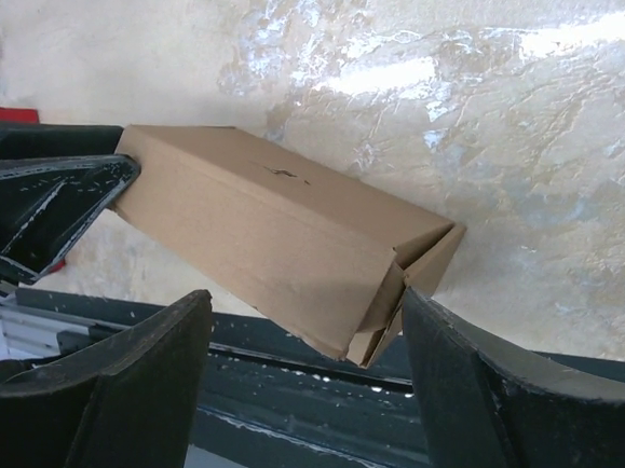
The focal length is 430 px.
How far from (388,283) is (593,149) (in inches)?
4.94

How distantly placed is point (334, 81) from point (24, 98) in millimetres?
404

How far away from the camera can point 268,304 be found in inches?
7.21

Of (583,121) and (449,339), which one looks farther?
(583,121)

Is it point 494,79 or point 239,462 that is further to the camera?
point 239,462

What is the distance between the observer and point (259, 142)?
0.291 metres

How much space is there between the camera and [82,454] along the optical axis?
0.217 feet

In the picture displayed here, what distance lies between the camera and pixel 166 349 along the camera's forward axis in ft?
0.344

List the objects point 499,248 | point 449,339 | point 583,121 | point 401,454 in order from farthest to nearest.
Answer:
point 401,454 > point 499,248 > point 583,121 > point 449,339

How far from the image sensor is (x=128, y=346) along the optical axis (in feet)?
0.300

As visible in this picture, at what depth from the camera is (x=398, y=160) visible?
25.5cm

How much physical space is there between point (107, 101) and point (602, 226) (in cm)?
40.1

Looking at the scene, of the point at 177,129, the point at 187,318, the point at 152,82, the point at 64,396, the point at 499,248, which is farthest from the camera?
the point at 152,82

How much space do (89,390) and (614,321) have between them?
238 millimetres

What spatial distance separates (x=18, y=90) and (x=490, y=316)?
53.9cm

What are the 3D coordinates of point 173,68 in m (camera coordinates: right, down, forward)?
(-0.111, -0.132, 0.340)

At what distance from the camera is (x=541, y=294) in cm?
22.7

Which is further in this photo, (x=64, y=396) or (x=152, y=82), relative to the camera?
(x=152, y=82)

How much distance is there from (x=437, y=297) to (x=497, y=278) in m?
0.037

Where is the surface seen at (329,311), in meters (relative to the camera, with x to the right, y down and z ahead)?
(0.007, 0.031, 0.169)

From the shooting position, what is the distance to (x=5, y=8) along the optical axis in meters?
0.456

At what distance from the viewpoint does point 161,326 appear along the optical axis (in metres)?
0.106

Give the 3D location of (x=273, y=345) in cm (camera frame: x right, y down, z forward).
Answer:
(-3.2, 9.2, 34.7)
